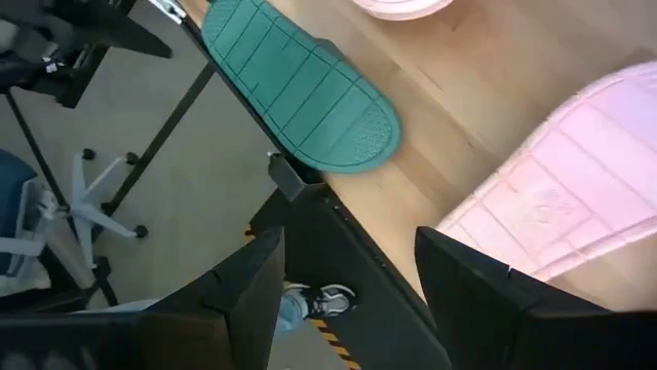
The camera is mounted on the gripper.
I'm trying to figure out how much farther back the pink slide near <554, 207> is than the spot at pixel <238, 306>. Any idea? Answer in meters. 0.171
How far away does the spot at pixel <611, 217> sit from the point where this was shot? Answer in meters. 0.213
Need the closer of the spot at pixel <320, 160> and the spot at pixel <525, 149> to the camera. spot at pixel <525, 149>
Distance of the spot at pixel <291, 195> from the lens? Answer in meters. 0.333
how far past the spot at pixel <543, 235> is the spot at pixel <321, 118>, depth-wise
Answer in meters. 0.080
